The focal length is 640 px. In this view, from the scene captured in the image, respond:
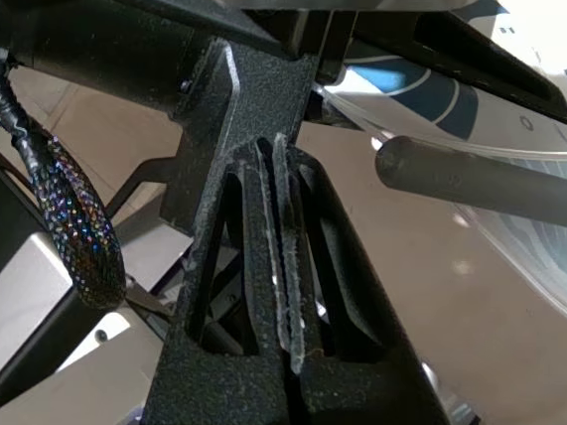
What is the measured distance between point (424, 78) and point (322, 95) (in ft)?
0.092

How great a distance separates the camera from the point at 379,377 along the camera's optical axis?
3.24 inches

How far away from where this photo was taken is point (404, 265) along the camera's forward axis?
270 mm

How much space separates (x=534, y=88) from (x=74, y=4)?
117mm

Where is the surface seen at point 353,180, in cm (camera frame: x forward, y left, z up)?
(27.2, -2.8, 1.4)

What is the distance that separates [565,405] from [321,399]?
8.33 inches

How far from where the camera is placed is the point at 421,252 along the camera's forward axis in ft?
0.876

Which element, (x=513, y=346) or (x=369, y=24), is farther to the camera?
(x=513, y=346)

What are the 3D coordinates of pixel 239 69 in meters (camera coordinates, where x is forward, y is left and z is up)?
(0.137, 0.010, 0.031)

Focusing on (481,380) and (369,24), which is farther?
(481,380)

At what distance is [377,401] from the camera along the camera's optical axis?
3.12 inches

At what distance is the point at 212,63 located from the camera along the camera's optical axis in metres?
0.139

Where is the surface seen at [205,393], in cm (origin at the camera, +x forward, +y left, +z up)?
(7.9, 1.0, -2.2)

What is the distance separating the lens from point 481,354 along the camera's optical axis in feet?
0.872

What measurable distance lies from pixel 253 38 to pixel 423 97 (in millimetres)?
49

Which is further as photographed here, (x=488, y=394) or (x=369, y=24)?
(x=488, y=394)

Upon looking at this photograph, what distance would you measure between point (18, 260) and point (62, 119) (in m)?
0.821

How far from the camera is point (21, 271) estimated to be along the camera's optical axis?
0.475 m

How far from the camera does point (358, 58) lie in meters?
0.153

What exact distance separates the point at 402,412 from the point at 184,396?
0.026 metres

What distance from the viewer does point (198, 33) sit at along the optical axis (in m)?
0.135
